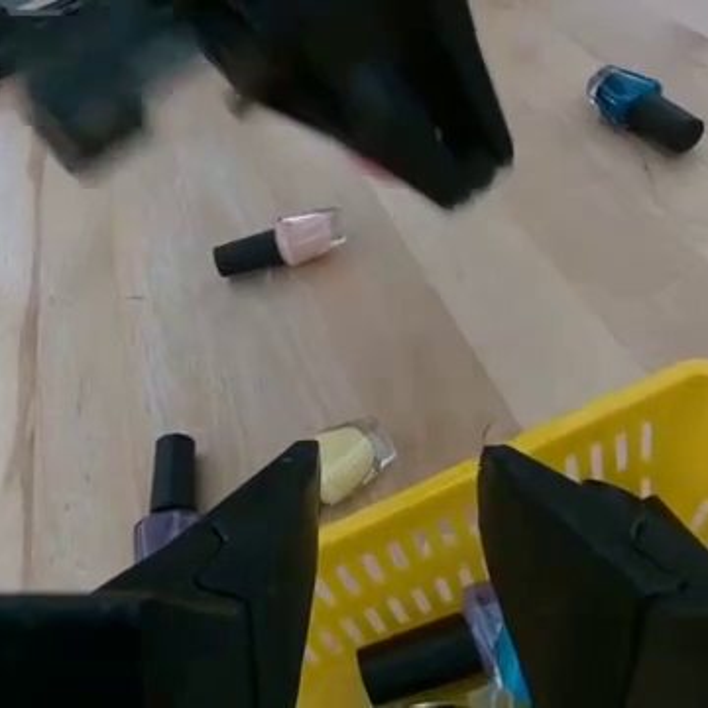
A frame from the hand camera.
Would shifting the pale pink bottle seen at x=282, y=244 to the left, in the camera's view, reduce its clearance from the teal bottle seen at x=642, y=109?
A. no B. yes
A

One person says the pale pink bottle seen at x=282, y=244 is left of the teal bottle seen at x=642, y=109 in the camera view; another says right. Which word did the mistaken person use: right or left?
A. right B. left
A

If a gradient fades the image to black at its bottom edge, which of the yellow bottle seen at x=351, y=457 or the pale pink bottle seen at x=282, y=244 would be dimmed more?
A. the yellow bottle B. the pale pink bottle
A

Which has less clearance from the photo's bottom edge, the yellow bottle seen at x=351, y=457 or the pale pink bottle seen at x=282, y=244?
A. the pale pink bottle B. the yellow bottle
B

